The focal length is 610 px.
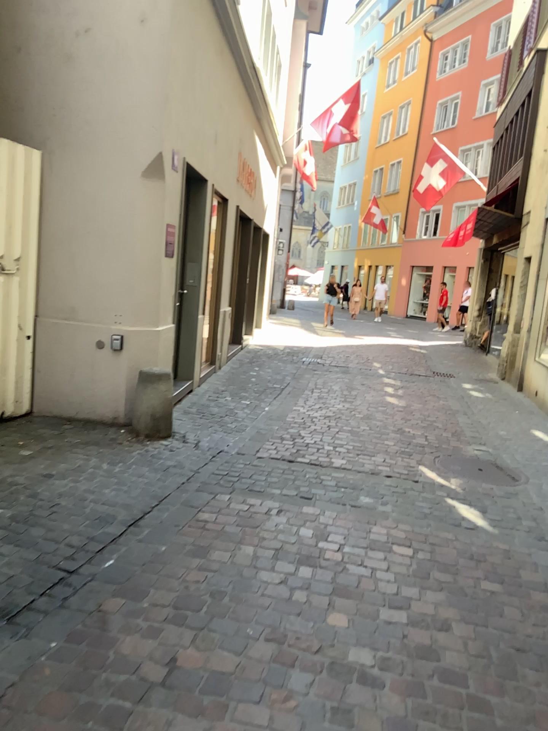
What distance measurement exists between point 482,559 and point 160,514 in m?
1.79

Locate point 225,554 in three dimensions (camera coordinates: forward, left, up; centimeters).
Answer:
(302, 25, -95)

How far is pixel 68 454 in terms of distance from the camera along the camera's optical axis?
4246mm

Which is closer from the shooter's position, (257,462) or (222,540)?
(222,540)

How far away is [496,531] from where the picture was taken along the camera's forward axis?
371 cm

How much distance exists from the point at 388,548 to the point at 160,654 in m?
1.50

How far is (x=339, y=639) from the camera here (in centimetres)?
238

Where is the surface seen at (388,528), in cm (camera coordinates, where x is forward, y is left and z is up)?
(356, -66, -96)

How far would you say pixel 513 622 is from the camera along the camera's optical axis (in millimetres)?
2660

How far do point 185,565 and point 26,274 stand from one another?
3.11 meters

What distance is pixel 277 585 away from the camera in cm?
275

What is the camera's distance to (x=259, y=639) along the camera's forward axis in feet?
7.65

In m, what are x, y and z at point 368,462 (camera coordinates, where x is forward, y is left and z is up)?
(4.78, -0.73, -0.78)

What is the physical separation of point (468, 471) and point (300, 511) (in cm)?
179

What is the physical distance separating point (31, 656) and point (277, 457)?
9.13 feet

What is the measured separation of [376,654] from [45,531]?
1736mm

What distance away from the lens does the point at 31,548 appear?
2875 mm

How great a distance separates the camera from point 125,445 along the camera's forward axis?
4.63 meters

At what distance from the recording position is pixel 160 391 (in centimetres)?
485
